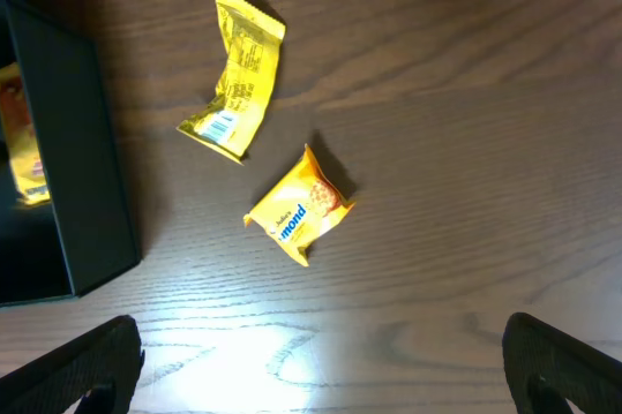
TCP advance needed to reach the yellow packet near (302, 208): 178 millimeters.
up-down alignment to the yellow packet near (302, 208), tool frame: Down: 45 millimeters.
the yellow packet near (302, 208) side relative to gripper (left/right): Left.
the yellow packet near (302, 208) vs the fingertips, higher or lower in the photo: Higher.
